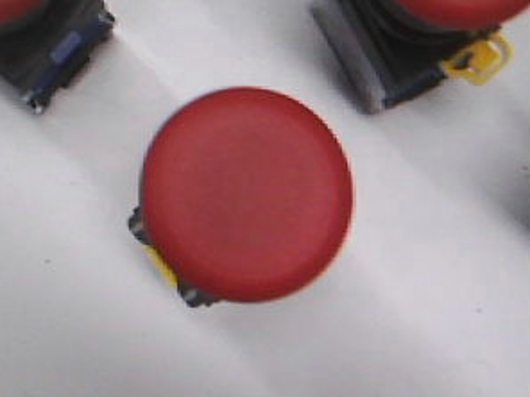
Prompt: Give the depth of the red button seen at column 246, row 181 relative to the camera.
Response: roughly 15.4 cm

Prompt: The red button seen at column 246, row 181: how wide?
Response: roughly 3.8 cm

